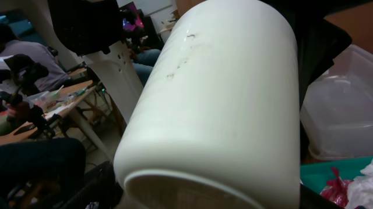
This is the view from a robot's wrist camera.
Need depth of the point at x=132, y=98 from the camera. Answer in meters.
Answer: I'd estimate 0.342 m.
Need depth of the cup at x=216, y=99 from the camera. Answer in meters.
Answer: I'd estimate 0.051 m.
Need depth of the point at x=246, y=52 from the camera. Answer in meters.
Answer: I'd estimate 0.063 m.
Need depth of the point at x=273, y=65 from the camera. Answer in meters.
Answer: I'd estimate 0.065 m.
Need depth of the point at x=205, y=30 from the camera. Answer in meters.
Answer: I'd estimate 0.071 m.
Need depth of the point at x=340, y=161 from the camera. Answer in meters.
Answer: I'd estimate 0.363 m.
